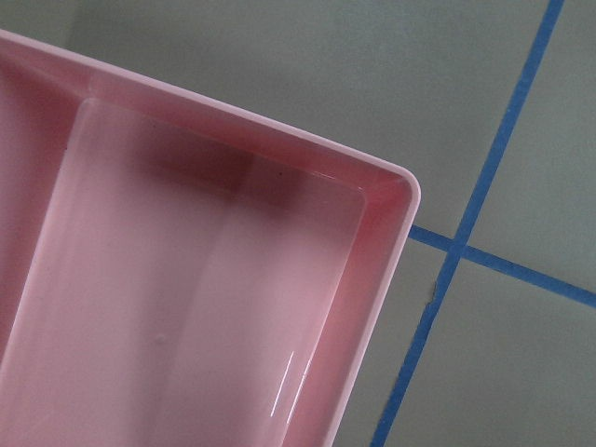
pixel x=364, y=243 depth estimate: 0.289 meters
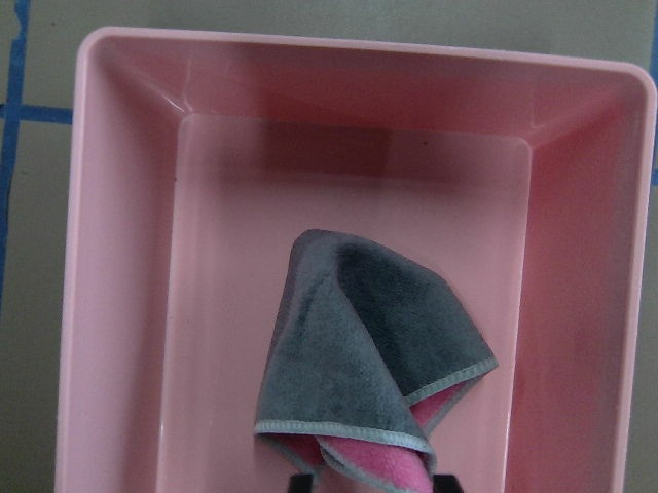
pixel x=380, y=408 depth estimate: 0.229 meters
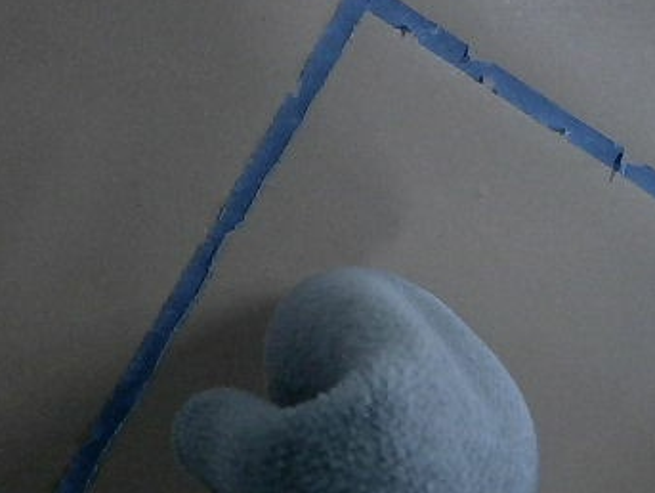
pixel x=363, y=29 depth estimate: 0.327 meters
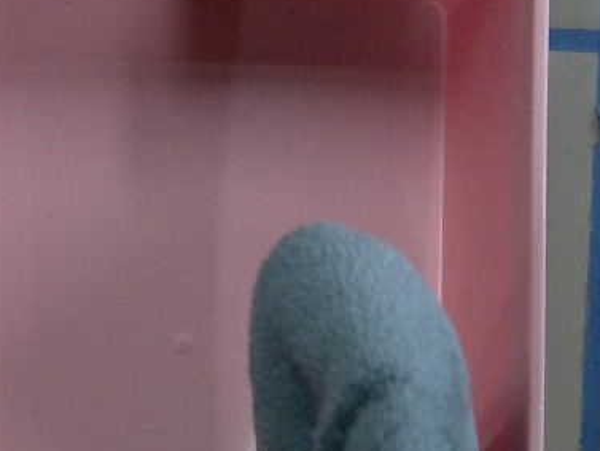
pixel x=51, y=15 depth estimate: 0.323 meters
